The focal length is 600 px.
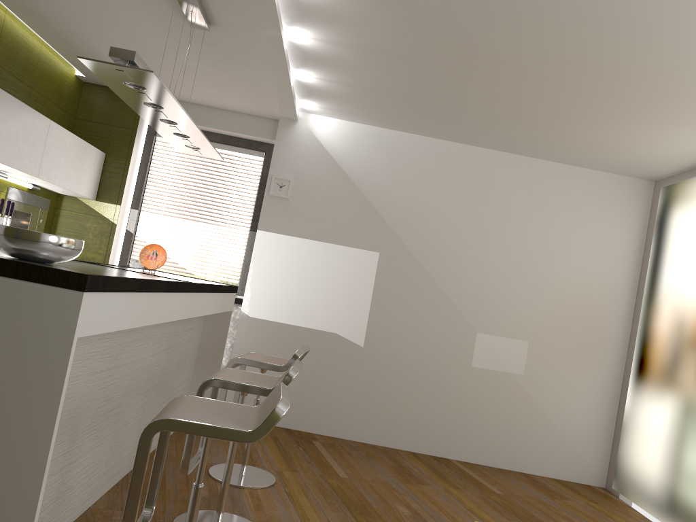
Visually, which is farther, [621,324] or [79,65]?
[621,324]

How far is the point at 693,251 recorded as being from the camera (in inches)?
181

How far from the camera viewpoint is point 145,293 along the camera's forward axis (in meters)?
2.43

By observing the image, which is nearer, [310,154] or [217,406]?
[217,406]

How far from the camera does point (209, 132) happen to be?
560 centimetres

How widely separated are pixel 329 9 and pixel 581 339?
3607 mm

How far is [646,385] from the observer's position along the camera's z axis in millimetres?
4888

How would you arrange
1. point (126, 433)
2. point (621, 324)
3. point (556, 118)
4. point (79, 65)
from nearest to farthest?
point (126, 433) → point (556, 118) → point (79, 65) → point (621, 324)

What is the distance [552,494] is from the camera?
4722 millimetres

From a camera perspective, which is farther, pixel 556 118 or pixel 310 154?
pixel 310 154

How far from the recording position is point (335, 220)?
5.33 metres

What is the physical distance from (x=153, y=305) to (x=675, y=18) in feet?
8.79

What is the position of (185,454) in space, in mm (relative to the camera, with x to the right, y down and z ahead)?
(-732, 870, 2710)

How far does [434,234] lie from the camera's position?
5342 mm

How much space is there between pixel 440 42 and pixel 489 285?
248cm

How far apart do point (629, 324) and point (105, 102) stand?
508cm

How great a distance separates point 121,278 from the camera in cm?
210

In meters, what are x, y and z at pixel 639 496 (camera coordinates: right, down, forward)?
(2.27, 1.83, 4.68)

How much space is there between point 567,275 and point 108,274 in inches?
167

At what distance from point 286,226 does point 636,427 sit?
336 cm

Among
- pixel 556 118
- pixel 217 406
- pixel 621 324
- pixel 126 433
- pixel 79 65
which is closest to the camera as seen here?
pixel 217 406

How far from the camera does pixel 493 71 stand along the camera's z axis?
3.73 m

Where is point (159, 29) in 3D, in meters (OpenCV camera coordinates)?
(-1.21, -1.48, 3.86)
